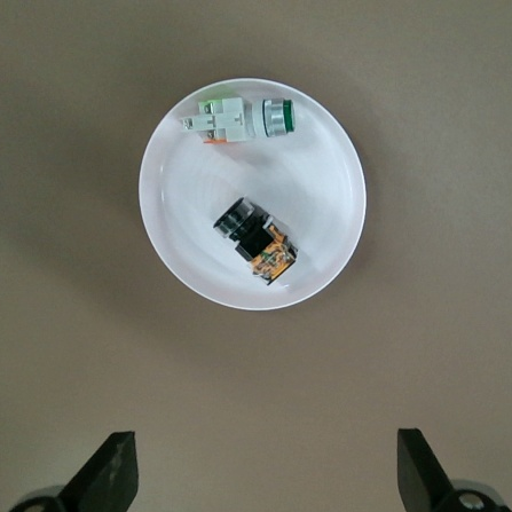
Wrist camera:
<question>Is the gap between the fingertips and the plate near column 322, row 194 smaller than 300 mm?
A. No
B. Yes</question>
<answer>B</answer>
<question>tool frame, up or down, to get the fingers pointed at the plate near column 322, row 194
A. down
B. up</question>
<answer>B</answer>
